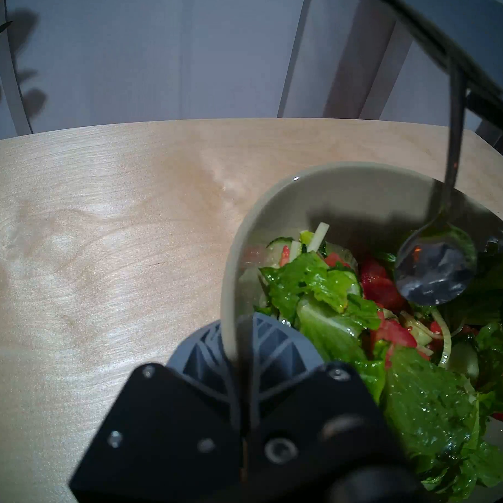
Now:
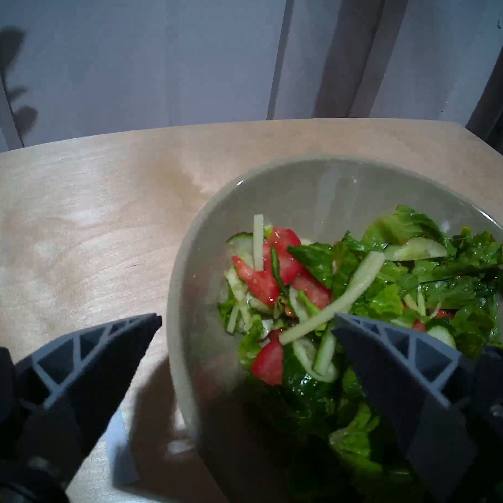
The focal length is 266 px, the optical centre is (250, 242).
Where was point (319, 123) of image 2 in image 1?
[338, 124]
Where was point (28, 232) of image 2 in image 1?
[44, 223]
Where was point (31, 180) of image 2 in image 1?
[46, 168]
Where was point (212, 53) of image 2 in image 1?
[226, 46]
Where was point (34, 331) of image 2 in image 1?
[53, 329]
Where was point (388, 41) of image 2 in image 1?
[402, 44]
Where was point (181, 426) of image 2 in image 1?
hidden
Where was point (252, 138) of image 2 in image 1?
[273, 137]
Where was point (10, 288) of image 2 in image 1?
[26, 282]
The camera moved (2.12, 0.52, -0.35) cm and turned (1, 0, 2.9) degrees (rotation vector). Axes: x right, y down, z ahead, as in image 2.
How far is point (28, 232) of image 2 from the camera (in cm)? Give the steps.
Same point in image 1: (44, 223)
Lens distortion: too large to triangulate
Depth by eye ≈ 21.9 cm
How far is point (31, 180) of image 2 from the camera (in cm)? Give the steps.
Same point in image 1: (46, 168)
Lens distortion: too large to triangulate
Depth by eye ≈ 26.5 cm
